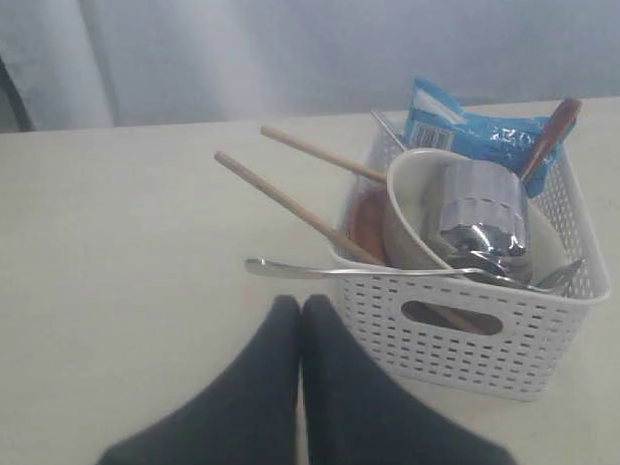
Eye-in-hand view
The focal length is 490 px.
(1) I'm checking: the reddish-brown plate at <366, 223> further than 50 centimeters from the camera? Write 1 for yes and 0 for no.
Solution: 0
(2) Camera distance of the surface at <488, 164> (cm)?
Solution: 33.3 centimeters
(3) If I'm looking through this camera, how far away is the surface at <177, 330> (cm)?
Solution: 35.9 centimeters
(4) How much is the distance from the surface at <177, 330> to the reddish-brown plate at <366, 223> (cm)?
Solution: 15.8 centimeters
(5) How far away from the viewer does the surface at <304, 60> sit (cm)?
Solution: 91.2 centimeters
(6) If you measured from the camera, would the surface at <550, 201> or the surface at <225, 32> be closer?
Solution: the surface at <550, 201>
